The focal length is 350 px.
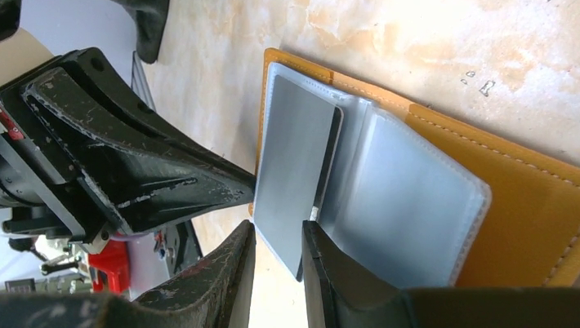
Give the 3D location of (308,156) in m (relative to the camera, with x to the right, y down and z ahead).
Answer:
(0.008, -0.003, 0.154)

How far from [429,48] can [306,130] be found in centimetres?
6.0

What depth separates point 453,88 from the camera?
4.15 inches

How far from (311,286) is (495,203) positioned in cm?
5.7

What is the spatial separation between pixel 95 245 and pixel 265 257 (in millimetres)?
99

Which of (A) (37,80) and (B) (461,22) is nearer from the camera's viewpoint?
(B) (461,22)

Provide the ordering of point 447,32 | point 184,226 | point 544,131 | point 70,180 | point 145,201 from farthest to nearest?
point 184,226 → point 145,201 → point 70,180 → point 447,32 → point 544,131

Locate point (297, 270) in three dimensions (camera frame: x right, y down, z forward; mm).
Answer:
(4, 51, 167)

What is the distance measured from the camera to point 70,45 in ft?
1.897

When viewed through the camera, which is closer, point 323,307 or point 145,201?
point 323,307

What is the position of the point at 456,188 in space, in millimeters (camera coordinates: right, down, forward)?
(46, 7, 97)

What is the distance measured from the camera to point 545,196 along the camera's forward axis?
0.275ft

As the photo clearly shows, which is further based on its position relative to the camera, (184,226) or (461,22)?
(184,226)

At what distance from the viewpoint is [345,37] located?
14.6 centimetres

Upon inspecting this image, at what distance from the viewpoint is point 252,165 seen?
0.231 metres

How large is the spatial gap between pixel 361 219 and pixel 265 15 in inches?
5.30

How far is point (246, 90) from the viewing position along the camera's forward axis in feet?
0.764

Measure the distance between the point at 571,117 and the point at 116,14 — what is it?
2.123 feet

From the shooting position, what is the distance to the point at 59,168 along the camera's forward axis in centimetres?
17.5

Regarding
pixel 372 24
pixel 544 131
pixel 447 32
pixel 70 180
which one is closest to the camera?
pixel 544 131

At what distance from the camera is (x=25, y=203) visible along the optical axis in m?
0.210

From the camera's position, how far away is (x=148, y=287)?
608 millimetres

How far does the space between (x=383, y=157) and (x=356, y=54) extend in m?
0.046
